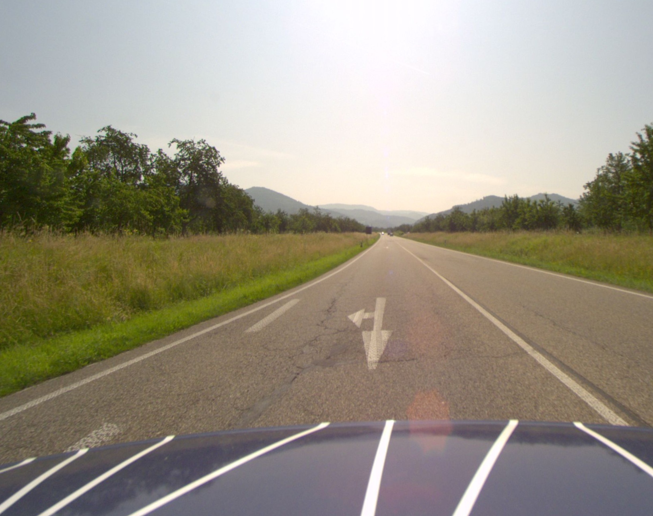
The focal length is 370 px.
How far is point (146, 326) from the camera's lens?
7.70 metres

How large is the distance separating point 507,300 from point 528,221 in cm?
4656

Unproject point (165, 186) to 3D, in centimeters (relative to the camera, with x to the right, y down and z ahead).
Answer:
(-1363, -643, 3501)

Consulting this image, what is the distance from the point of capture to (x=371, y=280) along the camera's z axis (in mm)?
13055

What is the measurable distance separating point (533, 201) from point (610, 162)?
11.4m

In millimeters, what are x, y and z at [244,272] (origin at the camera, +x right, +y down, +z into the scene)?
(-2660, 472, 13583)

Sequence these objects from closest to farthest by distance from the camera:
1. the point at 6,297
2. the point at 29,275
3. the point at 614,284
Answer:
the point at 6,297 → the point at 29,275 → the point at 614,284

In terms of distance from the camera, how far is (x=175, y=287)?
10.2 m

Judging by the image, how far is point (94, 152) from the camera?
123 feet

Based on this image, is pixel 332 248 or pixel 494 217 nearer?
pixel 332 248

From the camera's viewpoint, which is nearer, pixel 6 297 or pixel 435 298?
pixel 6 297

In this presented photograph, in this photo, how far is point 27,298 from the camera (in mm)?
7570

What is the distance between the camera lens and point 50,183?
16902 mm

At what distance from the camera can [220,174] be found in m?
37.2

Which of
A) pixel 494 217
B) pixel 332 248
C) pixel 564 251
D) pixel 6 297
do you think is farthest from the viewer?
pixel 494 217

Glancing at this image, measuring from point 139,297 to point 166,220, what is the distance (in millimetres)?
21138

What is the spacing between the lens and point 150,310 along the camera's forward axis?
914 centimetres

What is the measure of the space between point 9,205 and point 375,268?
1477 cm

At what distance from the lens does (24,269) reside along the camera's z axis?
8517 millimetres

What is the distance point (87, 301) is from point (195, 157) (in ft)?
106

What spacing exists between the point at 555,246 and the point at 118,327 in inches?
794

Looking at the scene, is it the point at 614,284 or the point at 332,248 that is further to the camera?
the point at 332,248

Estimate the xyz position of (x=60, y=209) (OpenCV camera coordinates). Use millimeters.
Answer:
(-10628, -2066, 17250)
